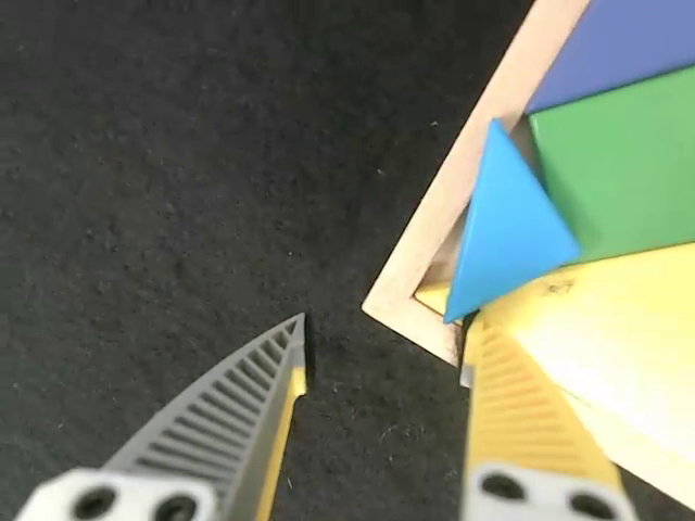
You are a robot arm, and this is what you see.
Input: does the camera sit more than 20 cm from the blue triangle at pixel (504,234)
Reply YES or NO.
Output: NO
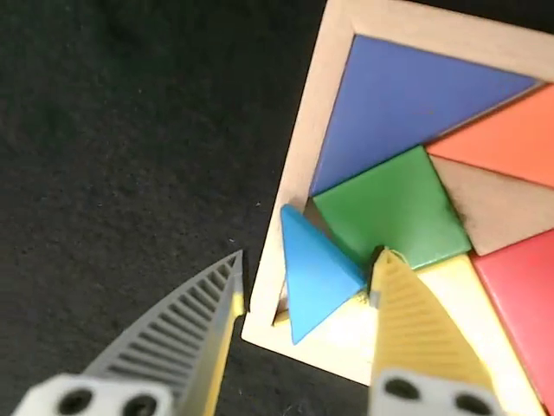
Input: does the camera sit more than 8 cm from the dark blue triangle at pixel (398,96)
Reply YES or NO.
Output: YES
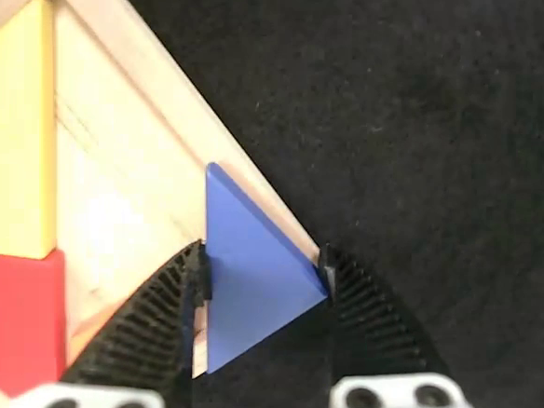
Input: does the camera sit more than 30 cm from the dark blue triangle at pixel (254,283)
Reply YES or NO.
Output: NO
